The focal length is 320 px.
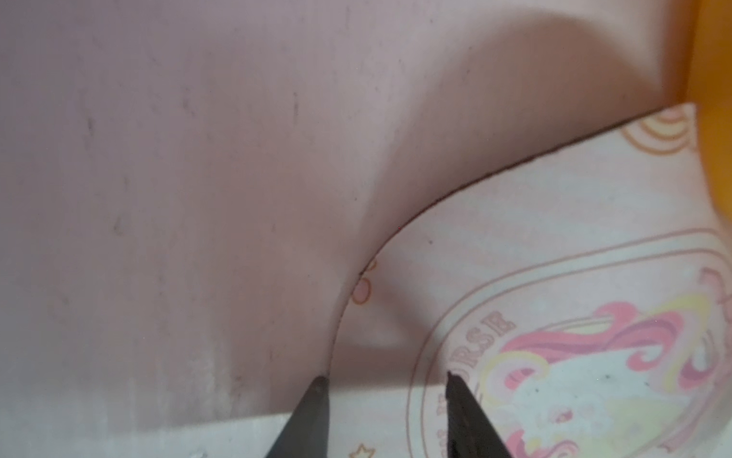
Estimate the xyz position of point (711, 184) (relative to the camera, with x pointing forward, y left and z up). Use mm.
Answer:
(82, -95, 11)

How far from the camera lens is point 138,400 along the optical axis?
0.294 feet

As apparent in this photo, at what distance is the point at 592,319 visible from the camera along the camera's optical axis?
9.6cm

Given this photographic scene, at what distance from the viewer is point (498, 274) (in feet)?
0.293

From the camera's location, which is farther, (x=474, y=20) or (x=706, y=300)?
(x=706, y=300)

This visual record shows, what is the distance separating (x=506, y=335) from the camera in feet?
0.310

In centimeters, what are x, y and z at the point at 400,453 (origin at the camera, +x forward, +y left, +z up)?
(10.3, -1.1, -6.5)

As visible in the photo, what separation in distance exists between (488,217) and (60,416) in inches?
4.70

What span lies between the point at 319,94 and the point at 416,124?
0.025 meters

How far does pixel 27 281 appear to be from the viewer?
78 mm

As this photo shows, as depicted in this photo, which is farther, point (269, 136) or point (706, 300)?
point (706, 300)

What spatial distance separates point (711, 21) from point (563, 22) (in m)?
0.038

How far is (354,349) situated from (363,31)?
0.077m

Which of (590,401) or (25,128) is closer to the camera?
(25,128)

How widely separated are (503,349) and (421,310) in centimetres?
2.9

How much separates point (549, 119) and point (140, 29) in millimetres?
99

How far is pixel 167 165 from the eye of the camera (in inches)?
2.98

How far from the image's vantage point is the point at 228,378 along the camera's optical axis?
9.2cm

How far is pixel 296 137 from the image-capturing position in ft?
0.256

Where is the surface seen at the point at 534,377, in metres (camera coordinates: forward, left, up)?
(0.100, -0.053, -0.044)

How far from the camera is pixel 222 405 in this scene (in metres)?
0.094
